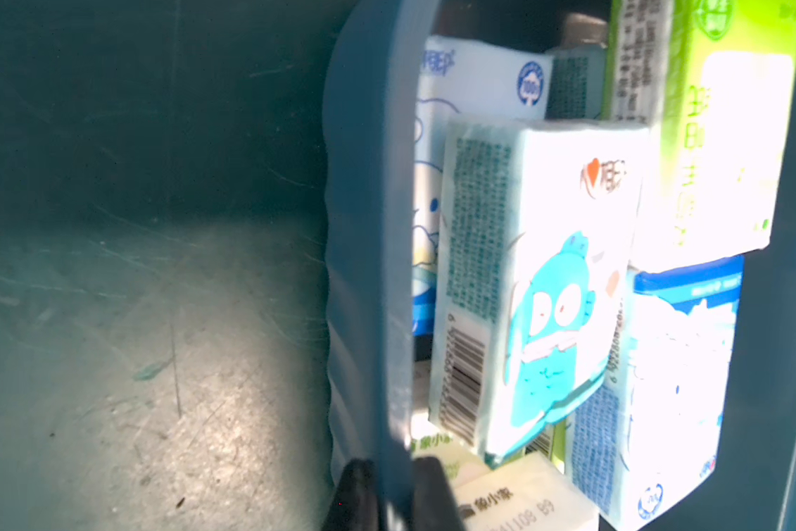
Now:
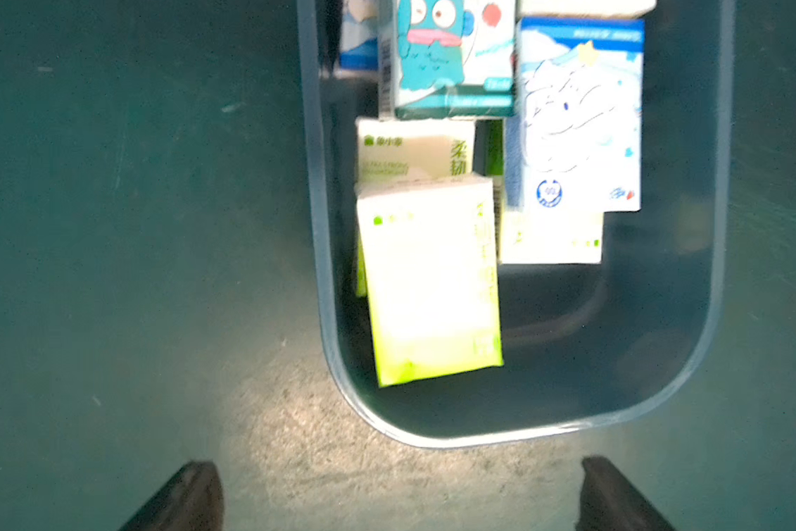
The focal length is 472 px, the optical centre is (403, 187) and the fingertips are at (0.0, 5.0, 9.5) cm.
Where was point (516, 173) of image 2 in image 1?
[607, 468]
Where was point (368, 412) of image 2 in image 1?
out of view
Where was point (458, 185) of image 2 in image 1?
out of view
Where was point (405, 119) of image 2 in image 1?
[497, 465]
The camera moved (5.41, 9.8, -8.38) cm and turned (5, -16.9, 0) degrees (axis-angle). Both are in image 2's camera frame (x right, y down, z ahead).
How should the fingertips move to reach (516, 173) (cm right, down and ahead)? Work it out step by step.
Same point in image 1: (607, 468)
Lens distortion: small
Corrected for the turn = (607, 468) rotated by (-5, 16.9, 0) degrees = (826, 596)
Shift in y = 596 - 173 = 423 px
Pixels from centre = 596 - 187 = 409 px
Depth = (focal length * move down - pixels from centre * move ahead) / shift = (472 * 9.8 - 409 * (-8.38)) / 423 = (4625.6 - (-3427.42)) / 423 = 8053.02 / 423 = 19.0 cm
Right of the camera = (x - centre x) * depth / focal length = (516 - 403) * 19.0 / 472 = 4.5 cm
Down from the camera = (y - centre y) * depth / focal length = (173 - 187) * 19.0 / 472 = -0.6 cm
From the fingertips = (right, down, depth) - fingertips = (4.5, -0.6, 19.0) - (0.0, 5.0, 9.5) = (4.5, -5.6, 9.5) cm
Would closing now pinch that exact spot? no
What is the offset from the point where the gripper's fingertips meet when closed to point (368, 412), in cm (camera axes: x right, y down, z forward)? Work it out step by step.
Same point in image 1: out of view, so can't triangulate
Estimated depth ≈ 17.7 cm
Right of the camera ≈ -1.3 cm
Down from the camera ≈ 7.9 cm
From the fingertips = (right, down, depth) - fingertips = (-1.3, 7.9, 17.7) - (0.0, 5.0, 9.5) = (-1.3, 2.9, 8.2) cm
Would closing now pinch that exact spot? no
